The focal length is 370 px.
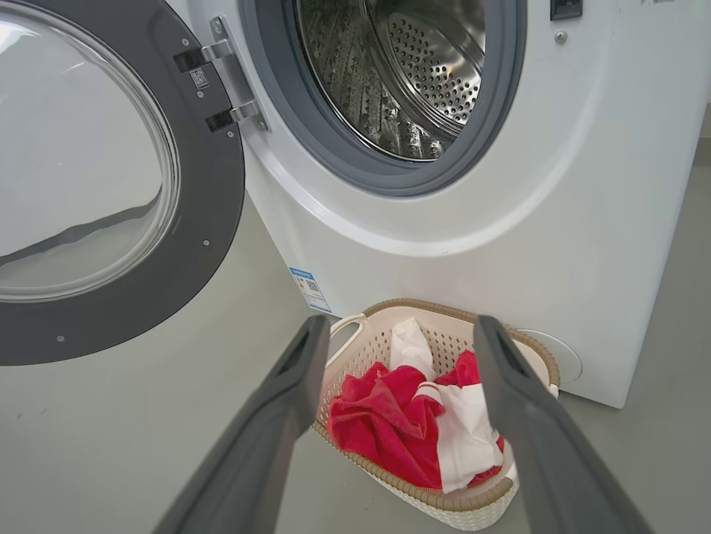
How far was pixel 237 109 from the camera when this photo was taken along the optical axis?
1.606 ft

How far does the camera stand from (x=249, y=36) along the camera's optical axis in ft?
1.437

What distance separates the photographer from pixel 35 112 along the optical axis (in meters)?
0.383

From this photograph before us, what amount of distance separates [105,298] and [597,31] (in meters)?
0.562

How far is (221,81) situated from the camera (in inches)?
18.48

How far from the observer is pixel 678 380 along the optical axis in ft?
1.425

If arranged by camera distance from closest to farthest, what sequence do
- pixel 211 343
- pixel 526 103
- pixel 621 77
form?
1. pixel 621 77
2. pixel 526 103
3. pixel 211 343

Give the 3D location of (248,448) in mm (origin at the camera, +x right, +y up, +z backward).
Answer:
(-18, -31, -63)

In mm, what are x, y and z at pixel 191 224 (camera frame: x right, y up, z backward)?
(-213, 56, -495)

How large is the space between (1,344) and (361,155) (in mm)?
466

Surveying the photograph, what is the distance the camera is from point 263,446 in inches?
2.56

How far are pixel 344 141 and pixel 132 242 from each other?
0.296 m

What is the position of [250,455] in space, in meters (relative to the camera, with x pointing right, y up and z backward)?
(-0.017, -0.031, -0.062)

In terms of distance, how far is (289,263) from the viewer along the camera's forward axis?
70.6 cm

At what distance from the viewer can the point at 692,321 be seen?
49.0cm

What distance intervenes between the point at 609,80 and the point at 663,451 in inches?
16.28

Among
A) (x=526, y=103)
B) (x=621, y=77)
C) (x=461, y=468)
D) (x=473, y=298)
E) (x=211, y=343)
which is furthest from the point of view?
(x=211, y=343)

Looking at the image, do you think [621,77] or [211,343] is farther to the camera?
[211,343]

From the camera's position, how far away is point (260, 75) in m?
0.468

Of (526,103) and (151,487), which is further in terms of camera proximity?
(151,487)

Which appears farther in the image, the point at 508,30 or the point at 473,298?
the point at 473,298

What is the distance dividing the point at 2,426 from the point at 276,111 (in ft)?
3.093

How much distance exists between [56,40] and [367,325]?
1.541ft
